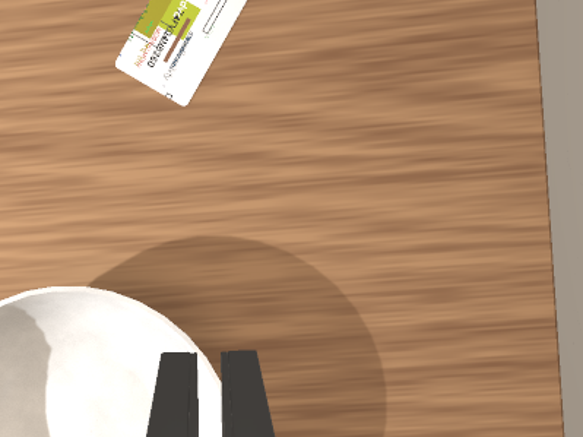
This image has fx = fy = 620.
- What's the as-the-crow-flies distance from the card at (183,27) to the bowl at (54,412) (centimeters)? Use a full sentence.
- Taking depth into account, the card at (183,27) and the bowl at (54,412) are 26.6 cm apart.
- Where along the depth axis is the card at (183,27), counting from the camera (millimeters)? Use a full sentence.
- In camera coordinates, the card at (183,27) has a depth of 383 mm.
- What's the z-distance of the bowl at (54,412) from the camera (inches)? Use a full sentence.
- The depth of the bowl at (54,412) is 16.1 in.
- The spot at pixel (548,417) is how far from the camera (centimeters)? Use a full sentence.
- The spot at pixel (548,417) has a depth from the camera of 41.9 cm.
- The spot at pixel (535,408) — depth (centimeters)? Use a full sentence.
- The estimated depth of the spot at pixel (535,408) from the camera is 41.8 cm.
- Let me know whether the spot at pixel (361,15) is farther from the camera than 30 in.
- no
